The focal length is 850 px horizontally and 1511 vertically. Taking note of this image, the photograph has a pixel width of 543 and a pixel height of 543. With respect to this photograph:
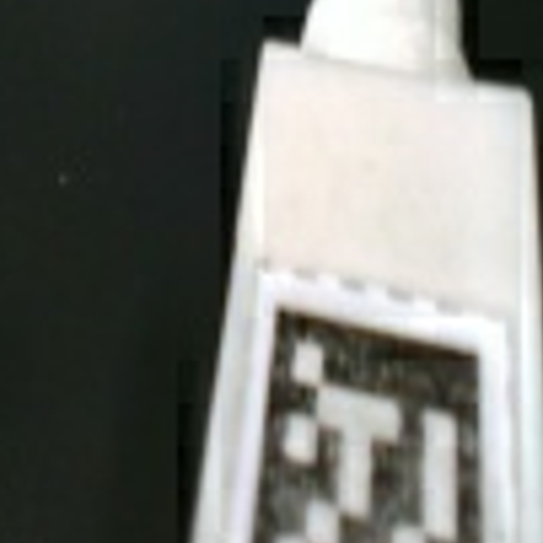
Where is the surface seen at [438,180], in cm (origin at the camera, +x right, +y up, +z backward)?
(1.8, 0.6, -9.2)

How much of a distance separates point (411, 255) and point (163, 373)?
0.043 m

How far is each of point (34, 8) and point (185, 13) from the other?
27mm

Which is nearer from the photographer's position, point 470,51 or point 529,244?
point 529,244

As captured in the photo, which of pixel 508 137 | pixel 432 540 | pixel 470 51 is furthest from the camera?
pixel 470 51

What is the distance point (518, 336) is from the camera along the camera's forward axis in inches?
3.32

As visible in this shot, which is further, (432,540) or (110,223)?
(110,223)

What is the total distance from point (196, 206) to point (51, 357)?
0.026 m

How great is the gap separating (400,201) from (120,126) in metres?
0.062

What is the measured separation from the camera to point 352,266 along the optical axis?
87mm

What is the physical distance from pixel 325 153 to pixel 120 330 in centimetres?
4.1

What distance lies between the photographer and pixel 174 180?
0.439 feet

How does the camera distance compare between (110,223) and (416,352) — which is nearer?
(416,352)

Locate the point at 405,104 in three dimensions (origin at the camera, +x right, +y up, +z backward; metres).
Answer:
(0.015, 0.011, -0.097)

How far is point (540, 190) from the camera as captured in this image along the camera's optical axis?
0.448 ft

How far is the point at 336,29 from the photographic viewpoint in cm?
11.0

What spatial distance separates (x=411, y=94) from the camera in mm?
97

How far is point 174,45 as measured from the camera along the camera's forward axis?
147 mm

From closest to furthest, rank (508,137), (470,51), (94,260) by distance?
(508,137)
(94,260)
(470,51)

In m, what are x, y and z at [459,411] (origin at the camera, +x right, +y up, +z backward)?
(0.017, -0.007, -0.080)

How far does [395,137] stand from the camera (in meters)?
0.095

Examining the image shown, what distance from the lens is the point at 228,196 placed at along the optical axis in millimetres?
133

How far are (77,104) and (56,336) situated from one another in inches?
1.13
